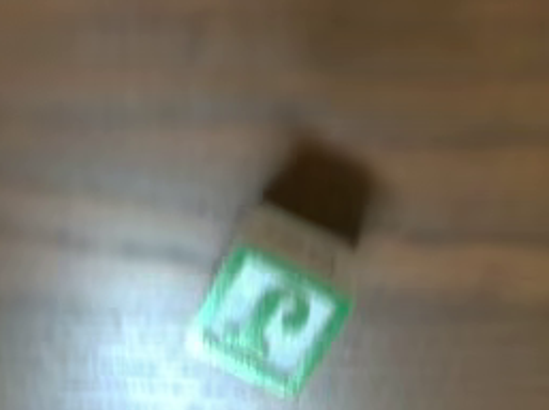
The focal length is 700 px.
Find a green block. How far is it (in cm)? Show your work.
Location: (272, 314)
Edge pixels: (210, 292), (326, 350)
Apparent size = √((326 − 210)² + (350 − 292)²) = 130 px
Real size ≈ 2.9 cm
Depth = focal length × real size / apparent size = 700 × 2.9 / 130 = 15.6 cm
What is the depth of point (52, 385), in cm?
19.9
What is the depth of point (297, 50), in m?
0.164
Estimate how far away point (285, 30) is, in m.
0.163
